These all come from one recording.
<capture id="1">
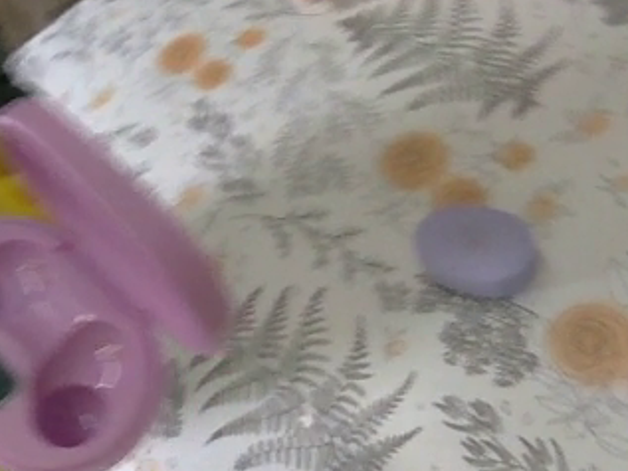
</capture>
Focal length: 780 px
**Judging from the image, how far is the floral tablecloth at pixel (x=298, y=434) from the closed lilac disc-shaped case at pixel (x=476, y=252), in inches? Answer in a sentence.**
The estimated distance from the closed lilac disc-shaped case at pixel (x=476, y=252) to the floral tablecloth at pixel (x=298, y=434) is 5 inches.

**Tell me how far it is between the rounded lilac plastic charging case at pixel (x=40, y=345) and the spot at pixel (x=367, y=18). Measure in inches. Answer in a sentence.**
Going straight from the rounded lilac plastic charging case at pixel (x=40, y=345) to the spot at pixel (x=367, y=18) covers 17 inches.

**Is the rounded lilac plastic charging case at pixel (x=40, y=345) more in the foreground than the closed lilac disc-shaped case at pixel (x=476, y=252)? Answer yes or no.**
yes

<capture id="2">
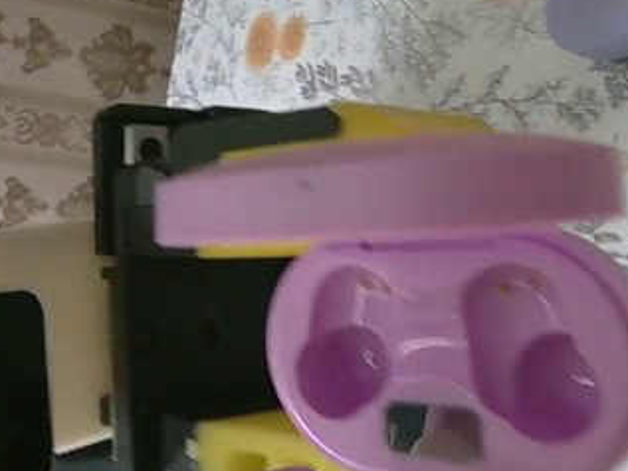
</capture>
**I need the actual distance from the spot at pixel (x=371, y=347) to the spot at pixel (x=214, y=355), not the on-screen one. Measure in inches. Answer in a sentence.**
Taking depth into account, the spot at pixel (x=371, y=347) and the spot at pixel (x=214, y=355) are 2 inches apart.

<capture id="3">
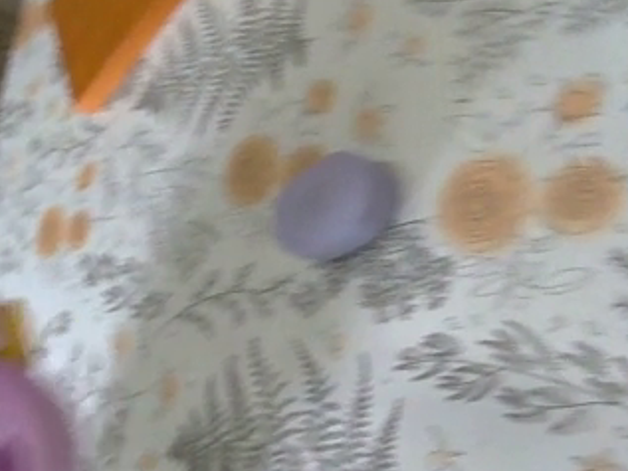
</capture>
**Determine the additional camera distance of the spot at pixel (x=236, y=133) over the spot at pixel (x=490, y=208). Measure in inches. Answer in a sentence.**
The range offset of the spot at pixel (x=236, y=133) beyond the spot at pixel (x=490, y=208) is 5 inches.

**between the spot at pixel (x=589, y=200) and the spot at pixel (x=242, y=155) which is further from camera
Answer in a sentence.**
When the spot at pixel (x=589, y=200) and the spot at pixel (x=242, y=155) are compared by camera distance, the farther is the spot at pixel (x=242, y=155).

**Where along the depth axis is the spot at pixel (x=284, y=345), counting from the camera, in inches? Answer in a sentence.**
From where the picture was taken, the spot at pixel (x=284, y=345) is about 15 inches away.

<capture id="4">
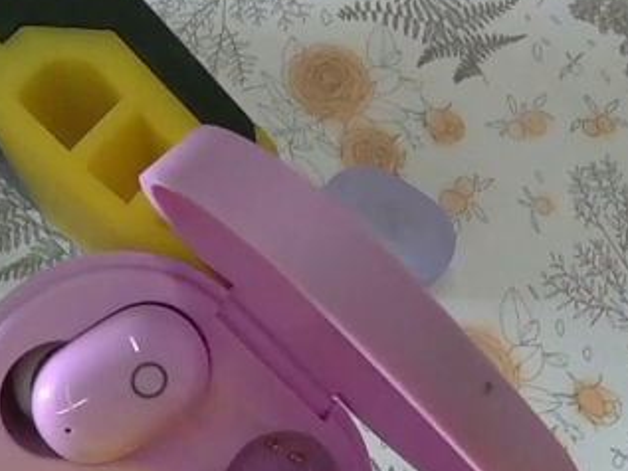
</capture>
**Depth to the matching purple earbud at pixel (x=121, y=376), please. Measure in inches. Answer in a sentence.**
In camera coordinates, the matching purple earbud at pixel (x=121, y=376) has a depth of 3 inches.

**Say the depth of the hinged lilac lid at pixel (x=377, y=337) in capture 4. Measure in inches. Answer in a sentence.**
The hinged lilac lid at pixel (x=377, y=337) in capture 4 has a depth from the camera of 3 inches.

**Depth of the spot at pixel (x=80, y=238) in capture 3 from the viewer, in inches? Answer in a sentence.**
The spot at pixel (x=80, y=238) in capture 3 has a depth from the camera of 21 inches.

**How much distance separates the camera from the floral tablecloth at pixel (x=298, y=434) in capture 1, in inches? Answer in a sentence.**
The distance from the camera to the floral tablecloth at pixel (x=298, y=434) in capture 1 is 15 inches.

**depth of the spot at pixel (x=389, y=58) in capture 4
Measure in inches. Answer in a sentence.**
Looking through the camera, the spot at pixel (x=389, y=58) in capture 4 is about 15 inches away.

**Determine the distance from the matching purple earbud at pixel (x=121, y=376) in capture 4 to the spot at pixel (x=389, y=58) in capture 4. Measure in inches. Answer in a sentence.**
A straight line from the matching purple earbud at pixel (x=121, y=376) in capture 4 to the spot at pixel (x=389, y=58) in capture 4 would be 12 inches long.

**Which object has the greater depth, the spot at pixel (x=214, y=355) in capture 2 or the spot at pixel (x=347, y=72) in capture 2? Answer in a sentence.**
Depth comparison of the spot at pixel (x=214, y=355) in capture 2 and the spot at pixel (x=347, y=72) in capture 2: the farther is the spot at pixel (x=347, y=72) in capture 2.

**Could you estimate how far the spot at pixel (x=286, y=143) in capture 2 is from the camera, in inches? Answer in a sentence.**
The z-distance from the camera to the spot at pixel (x=286, y=143) in capture 2 is 5 inches.

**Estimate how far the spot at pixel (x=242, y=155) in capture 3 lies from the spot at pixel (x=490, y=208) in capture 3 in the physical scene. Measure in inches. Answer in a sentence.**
A string stretched from the spot at pixel (x=490, y=208) in capture 3 to the spot at pixel (x=242, y=155) in capture 3 would measure 6 inches.

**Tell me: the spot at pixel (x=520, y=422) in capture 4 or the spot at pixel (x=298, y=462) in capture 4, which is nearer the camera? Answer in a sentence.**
Weighing the spot at pixel (x=520, y=422) in capture 4 against the spot at pixel (x=298, y=462) in capture 4 for camera distance, the nearer is the spot at pixel (x=520, y=422) in capture 4.

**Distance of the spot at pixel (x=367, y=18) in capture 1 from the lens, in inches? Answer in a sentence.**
The spot at pixel (x=367, y=18) in capture 1 has a depth from the camera of 21 inches.

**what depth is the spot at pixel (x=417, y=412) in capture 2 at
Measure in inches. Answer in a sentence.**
The distance from the camera to the spot at pixel (x=417, y=412) in capture 2 is 4 inches.

